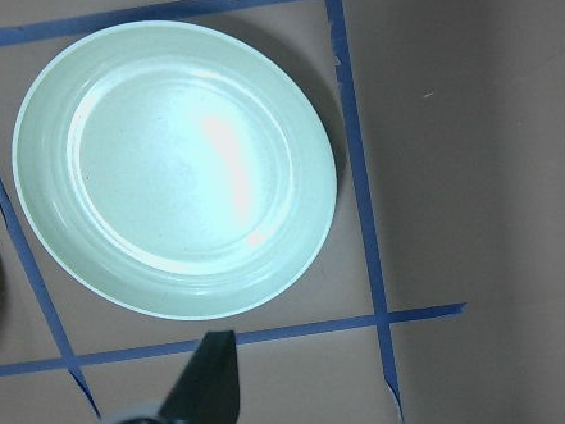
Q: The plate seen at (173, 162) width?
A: about 196 mm
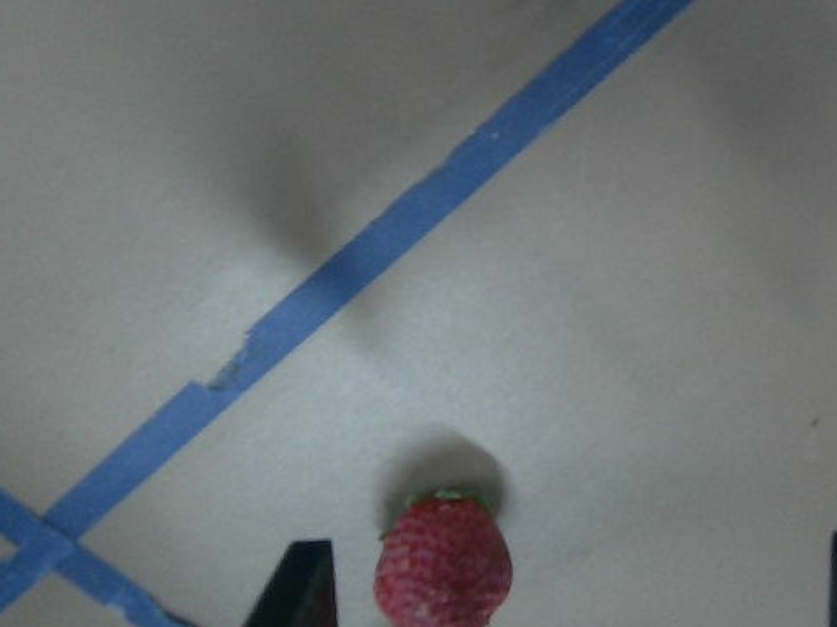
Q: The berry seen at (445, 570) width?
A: about 29 mm
